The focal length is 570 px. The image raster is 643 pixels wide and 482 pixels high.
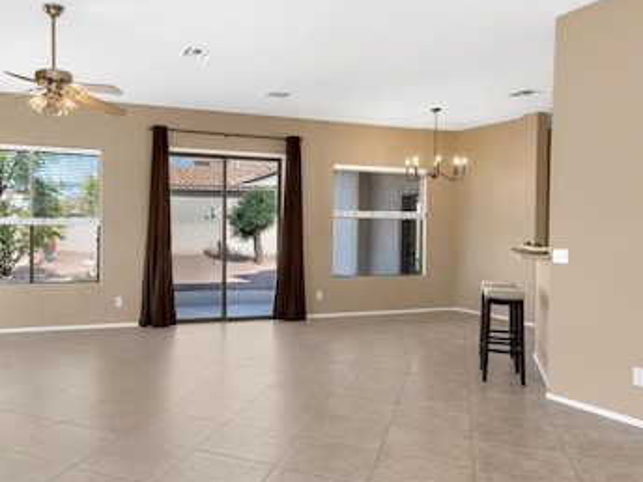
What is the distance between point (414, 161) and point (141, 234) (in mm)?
3734

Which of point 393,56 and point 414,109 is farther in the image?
point 414,109

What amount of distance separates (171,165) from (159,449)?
4.68 m

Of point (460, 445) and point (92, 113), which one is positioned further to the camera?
point (92, 113)

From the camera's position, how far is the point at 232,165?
7.57m

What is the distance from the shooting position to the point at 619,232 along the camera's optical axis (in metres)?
3.95

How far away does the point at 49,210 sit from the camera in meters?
6.55

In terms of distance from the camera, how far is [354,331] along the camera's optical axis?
7.02 meters

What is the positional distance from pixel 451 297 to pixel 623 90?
5453mm

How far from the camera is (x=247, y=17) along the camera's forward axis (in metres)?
4.22

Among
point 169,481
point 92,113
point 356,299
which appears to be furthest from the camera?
point 356,299

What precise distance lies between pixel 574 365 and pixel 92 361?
4038 mm

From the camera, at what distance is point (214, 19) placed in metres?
4.23

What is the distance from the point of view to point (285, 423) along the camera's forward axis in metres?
3.69

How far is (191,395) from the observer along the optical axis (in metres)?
4.23

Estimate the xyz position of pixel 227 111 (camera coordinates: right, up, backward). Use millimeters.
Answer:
(-1260, 1701, -7390)

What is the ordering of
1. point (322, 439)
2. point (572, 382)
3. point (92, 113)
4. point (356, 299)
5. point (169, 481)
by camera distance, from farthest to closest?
point (356, 299) > point (92, 113) > point (572, 382) > point (322, 439) > point (169, 481)

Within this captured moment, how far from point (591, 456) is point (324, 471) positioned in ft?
5.02

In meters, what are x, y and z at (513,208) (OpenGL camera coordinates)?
(2.56, 0.44, -8.03)

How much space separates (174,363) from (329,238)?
3.45m

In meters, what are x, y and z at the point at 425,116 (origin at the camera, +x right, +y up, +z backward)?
(1.37, 1.68, -7.88)

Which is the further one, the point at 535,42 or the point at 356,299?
the point at 356,299

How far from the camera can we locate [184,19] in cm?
420
